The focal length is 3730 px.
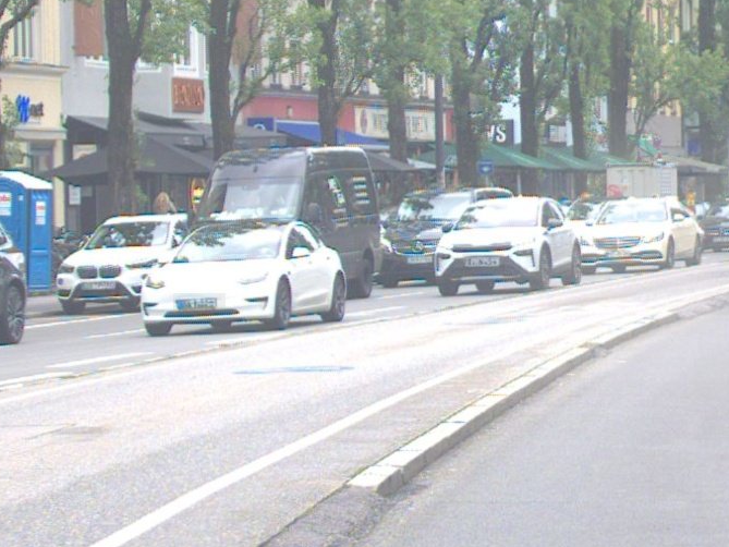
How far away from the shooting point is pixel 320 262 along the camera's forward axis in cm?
4901

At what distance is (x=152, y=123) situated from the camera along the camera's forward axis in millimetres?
77638

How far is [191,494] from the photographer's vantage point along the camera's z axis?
17.6m

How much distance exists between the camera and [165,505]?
1700 cm

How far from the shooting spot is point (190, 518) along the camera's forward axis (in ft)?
53.6

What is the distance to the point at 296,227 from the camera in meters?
50.7

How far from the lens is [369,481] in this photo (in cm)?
1831

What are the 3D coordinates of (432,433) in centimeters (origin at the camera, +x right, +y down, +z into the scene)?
(39, 93, 2196)

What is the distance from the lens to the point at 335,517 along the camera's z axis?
16.4 meters

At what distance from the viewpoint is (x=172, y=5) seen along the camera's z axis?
7900cm
